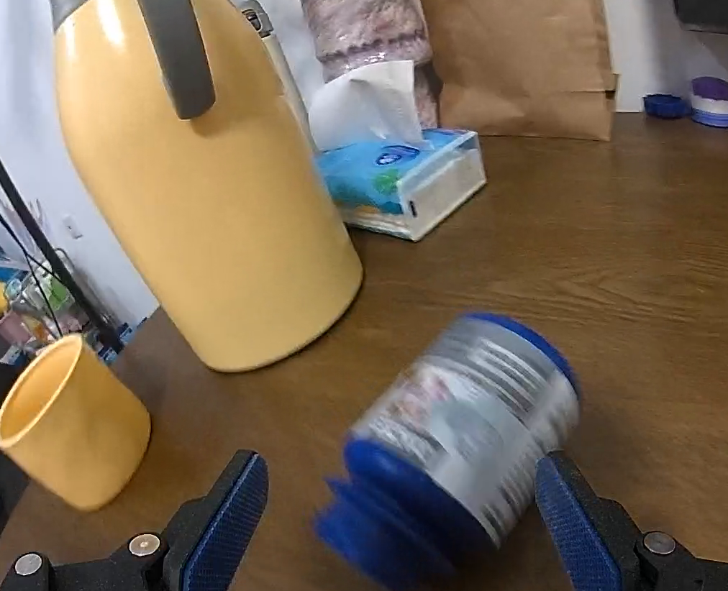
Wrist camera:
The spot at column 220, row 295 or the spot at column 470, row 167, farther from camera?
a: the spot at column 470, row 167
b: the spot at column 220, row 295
a
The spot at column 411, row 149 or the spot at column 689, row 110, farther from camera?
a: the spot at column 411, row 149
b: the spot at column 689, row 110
b
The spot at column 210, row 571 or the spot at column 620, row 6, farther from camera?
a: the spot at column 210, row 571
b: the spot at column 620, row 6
b
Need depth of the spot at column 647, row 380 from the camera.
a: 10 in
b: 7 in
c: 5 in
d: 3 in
b
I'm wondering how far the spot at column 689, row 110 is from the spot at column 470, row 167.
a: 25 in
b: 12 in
b
